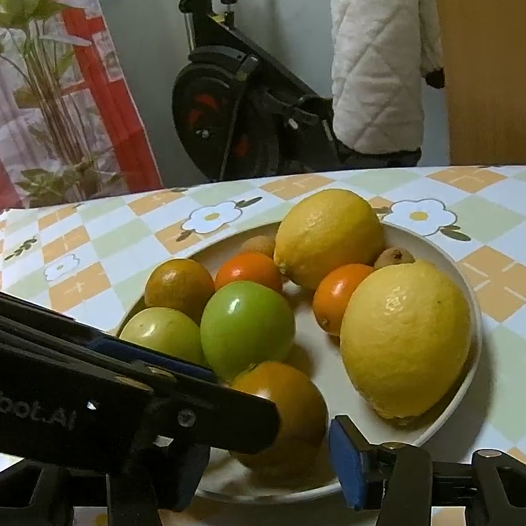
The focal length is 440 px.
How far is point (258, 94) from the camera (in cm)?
105.4
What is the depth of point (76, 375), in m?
0.086
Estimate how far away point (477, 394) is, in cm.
18.7
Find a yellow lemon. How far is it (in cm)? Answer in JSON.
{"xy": [404, 339], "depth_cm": 15.5}
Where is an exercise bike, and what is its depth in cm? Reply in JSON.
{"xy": [246, 118], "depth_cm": 113.4}
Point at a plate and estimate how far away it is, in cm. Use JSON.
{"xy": [226, 481], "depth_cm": 17.3}
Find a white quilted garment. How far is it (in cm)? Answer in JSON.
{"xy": [385, 23], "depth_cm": 52.7}
